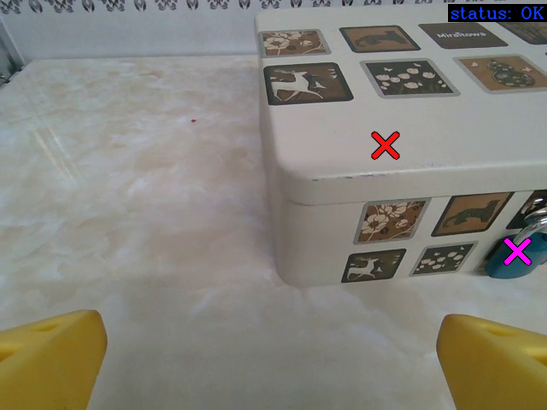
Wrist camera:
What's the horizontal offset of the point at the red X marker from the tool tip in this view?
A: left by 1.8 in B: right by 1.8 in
B
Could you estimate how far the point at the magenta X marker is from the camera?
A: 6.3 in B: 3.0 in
A
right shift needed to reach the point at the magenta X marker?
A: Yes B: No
A
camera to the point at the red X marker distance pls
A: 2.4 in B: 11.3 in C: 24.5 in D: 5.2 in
D
